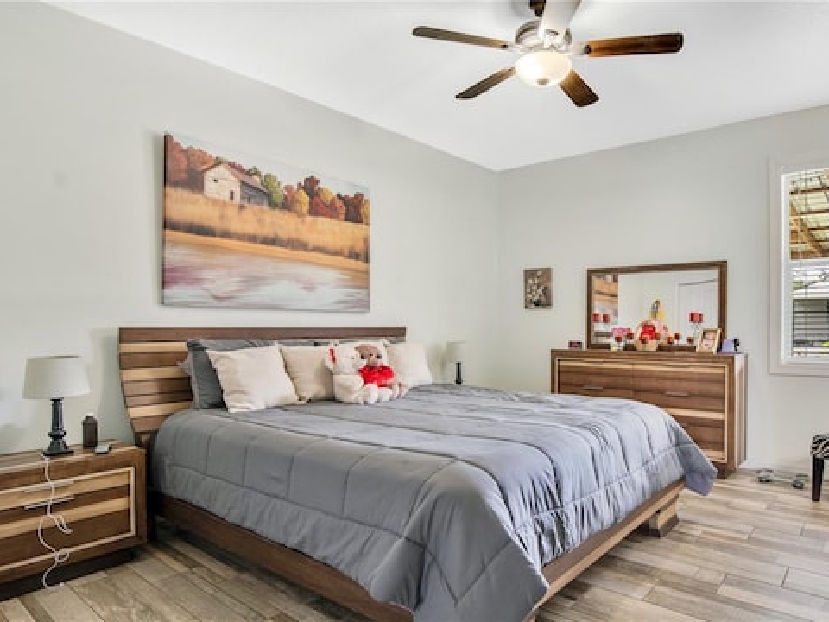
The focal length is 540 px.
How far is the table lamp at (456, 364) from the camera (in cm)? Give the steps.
Edge pixels: (454, 340), (454, 383)
True size: about 38.4 cm
Size in pixels = 383 - 340 = 43 px
Depth = focal length * true size / size in pixels = 540 * 38.4 / 43 = 482.2 cm
